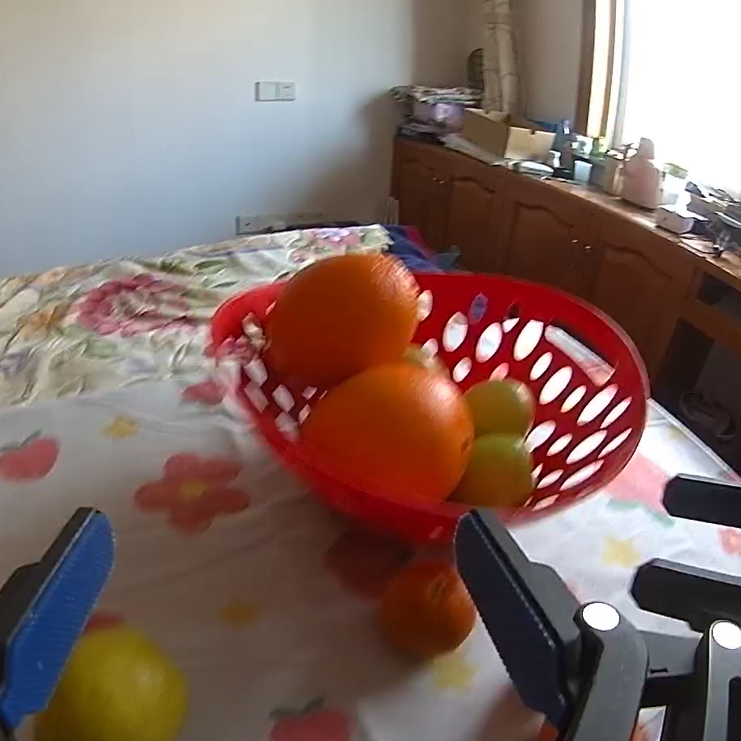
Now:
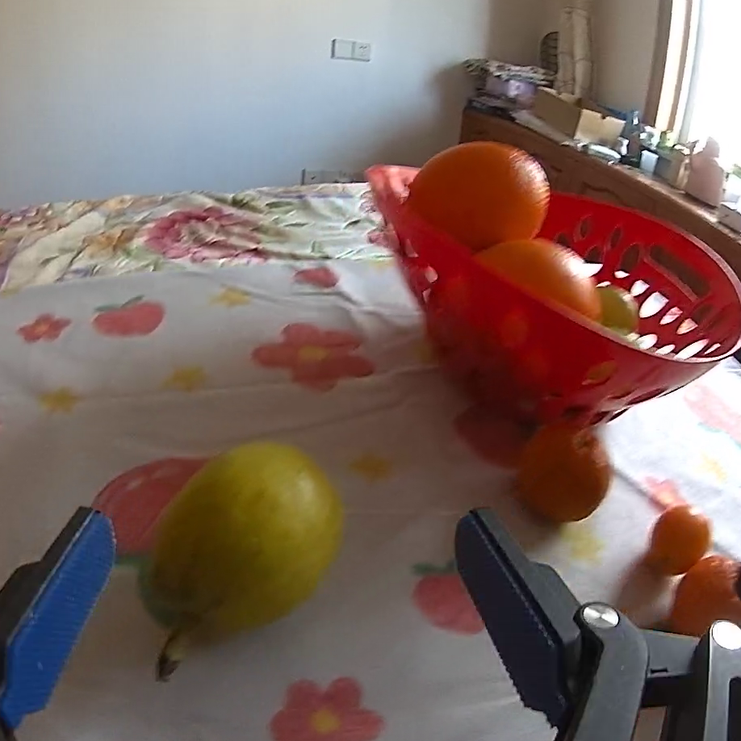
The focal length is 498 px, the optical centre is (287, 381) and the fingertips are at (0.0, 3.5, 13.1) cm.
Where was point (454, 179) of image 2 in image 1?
[310, 307]
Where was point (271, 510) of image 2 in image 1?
[106, 704]
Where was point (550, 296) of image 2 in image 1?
[387, 460]
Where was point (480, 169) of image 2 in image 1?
[339, 290]
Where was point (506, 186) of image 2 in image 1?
[369, 304]
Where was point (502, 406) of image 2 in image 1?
[374, 534]
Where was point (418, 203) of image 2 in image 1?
[272, 339]
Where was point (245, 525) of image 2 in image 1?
[87, 716]
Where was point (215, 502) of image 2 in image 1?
[64, 695]
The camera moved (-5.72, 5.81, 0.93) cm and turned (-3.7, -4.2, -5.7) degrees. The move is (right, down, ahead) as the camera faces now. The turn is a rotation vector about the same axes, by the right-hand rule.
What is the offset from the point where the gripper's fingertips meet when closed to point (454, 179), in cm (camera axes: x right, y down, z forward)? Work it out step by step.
Match in image 1: (310, 307)
Lens distortion: too large to triangulate
Depth by eye ≈ 25.1 cm
Right of the camera ≈ 9.3 cm
Down from the camera ≈ -11.3 cm
From the fingertips = (right, down, depth) - fingertips = (9.3, -11.3, 25.1) - (0.0, 3.5, 13.1) = (9.3, -14.8, 12.0) cm
Would closing now pinch that exact spot? no
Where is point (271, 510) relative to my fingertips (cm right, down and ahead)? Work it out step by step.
Match in image 1: (106, 704)
Lens distortion: too large to triangulate
Depth by eye ≈ 13.8 cm
Right of the camera = (x - centre x) * depth / focal length = (271 - 287) * 13.8 / 498 = -0.4 cm
Down from the camera = (y - centre y) * depth / focal length = (510 - 381) * 13.8 / 498 = 3.6 cm
From the fingertips = (right, down, depth) - fingertips = (-0.4, 3.6, 13.8) - (0.0, 3.5, 13.1) = (-0.4, 0.1, 0.7) cm
Would closing now pinch that exact spot? maybe
